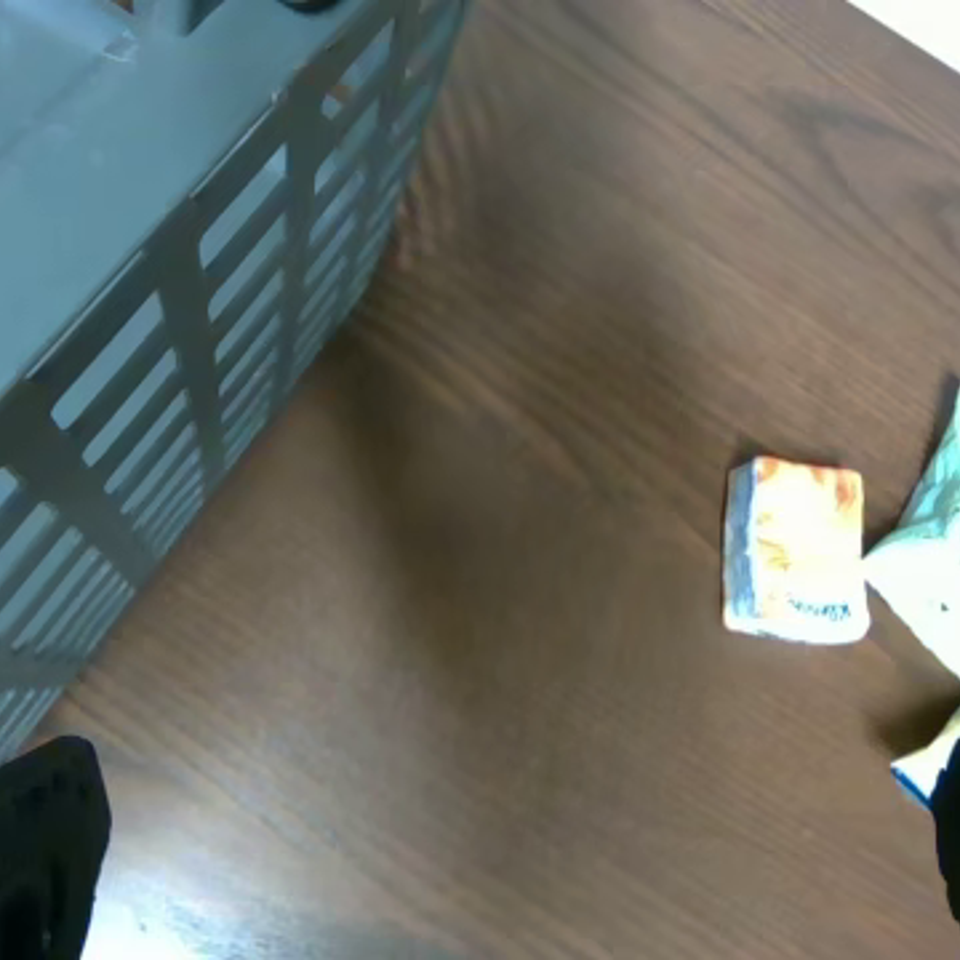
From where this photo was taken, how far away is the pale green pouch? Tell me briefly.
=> I'd say 14.6 in.
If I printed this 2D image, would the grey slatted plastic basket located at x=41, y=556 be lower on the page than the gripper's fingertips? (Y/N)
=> N.
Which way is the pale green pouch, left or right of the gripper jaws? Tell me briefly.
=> right
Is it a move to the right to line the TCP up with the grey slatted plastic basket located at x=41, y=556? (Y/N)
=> N.
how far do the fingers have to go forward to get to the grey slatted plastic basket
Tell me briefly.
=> 2.7 in from the fingertips.
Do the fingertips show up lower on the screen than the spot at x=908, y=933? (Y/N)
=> N.
